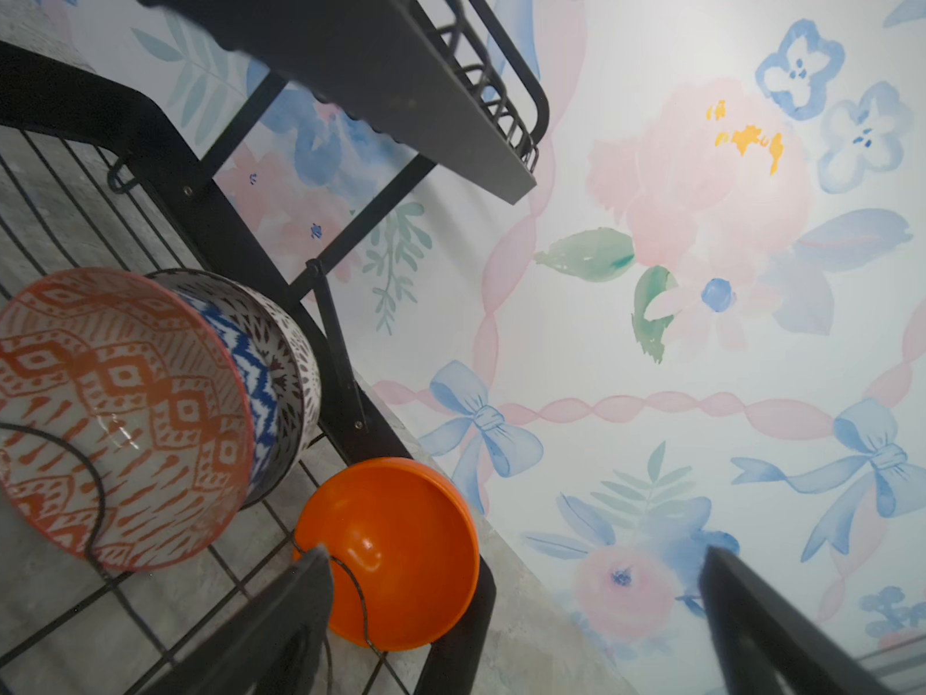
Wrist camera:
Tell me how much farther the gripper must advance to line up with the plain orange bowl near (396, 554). Along the tool axis, the plain orange bowl near (396, 554) sits beyond the tool tip by 10.6cm.
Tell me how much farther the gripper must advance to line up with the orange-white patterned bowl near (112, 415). Along the tool axis, the orange-white patterned bowl near (112, 415) sits beyond the tool tip by 9.9cm.
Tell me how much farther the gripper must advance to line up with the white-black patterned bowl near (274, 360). Along the tool axis, the white-black patterned bowl near (274, 360) sits beyond the tool tip by 9.6cm.
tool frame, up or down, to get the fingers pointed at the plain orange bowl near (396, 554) For pointing at the plain orange bowl near (396, 554), the required vertical shift in the gripper frame is down.
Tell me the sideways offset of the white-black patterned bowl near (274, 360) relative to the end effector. Relative to the jaws, the side-to-side position of the white-black patterned bowl near (274, 360) is 11.0cm to the left.
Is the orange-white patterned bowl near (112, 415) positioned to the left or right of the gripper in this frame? The orange-white patterned bowl near (112, 415) is positioned to the gripper's left.
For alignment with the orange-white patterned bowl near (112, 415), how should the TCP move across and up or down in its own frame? The alignment correction needed for the orange-white patterned bowl near (112, 415) in the end effector's frame is 20.0cm to the left and 2.8cm down.
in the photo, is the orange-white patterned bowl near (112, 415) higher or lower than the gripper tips In the photo, the orange-white patterned bowl near (112, 415) appears higher than the gripper tips.
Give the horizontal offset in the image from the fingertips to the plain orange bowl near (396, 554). Measured sideways from the fingers, the position of the plain orange bowl near (396, 554) is 7.6cm to the left.
